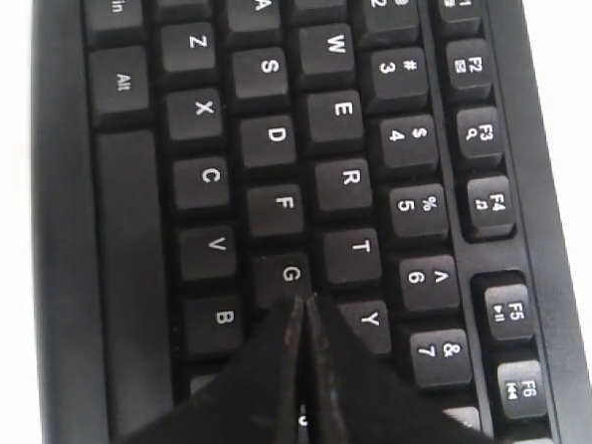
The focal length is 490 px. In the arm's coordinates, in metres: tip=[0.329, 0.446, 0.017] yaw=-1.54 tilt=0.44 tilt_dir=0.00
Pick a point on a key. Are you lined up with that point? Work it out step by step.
Key: at (120, 99)
Spot straight below the gripper: (303, 352)
Error right in the image ≈ -0.049 m
Error up in the image ≈ 0.067 m
Image right, in the arm's axes = (cos(yaw), sin(yaw)) = (cos(-1.54), sin(-1.54)) = (0.031, -1.000)
Image up, in the arm's axes = (-sin(yaw), cos(yaw)) = (1.000, 0.031)
Move = error right × image right + error up × image up = -0.049 × (0.031, -1.000) + 0.067 × (1.000, 0.031) = (0.065, 0.051) m
Goal = tip + move = (0.329, 0.446) + (0.065, 0.051) = (0.394, 0.497) m
Distance to move = √(0.065² + 0.051²) = 0.083 m
Lined up (within 0.02 m)? 0.083 ≥ 0.02, so no
